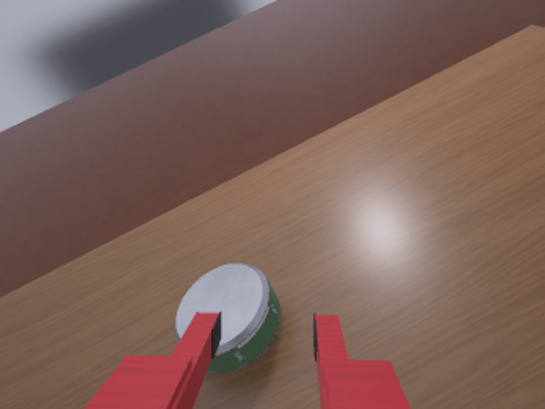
Point <328, 68>: how much farther than point <173, 199>?
0.46 m.
How far do you reckon the can at <238, 309> is from point <445, 337>?
0.15 m.
From where the camera sits, does the can at <238, 309> lie nearer than point <129, 146>? Write 1 for yes and 0 for no.
1
For the log: distance between point <328, 68> and point <497, 60>?
2.12 m.
Depth reading at point <497, 60>?
0.49 m.
Quick check: how far is point <173, 199> from point <129, 146>?
0.96 m.
I want to know how far point <520, 220> is from the camera.
0.31 m.
Can you tell how far point <445, 337> is from the camera?
0.27 m.
